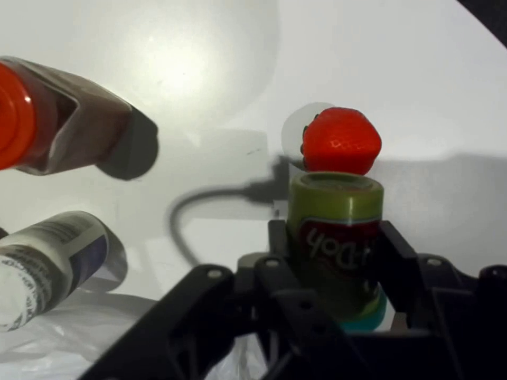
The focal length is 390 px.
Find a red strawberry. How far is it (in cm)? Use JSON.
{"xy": [342, 140], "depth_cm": 21.2}
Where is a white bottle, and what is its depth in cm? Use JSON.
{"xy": [48, 264], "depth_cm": 19.9}
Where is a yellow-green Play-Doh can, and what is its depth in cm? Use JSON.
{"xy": [335, 203], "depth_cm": 14.2}
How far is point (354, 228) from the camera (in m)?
0.143
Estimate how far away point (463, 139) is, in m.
0.258
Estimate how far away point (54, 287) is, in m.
0.201
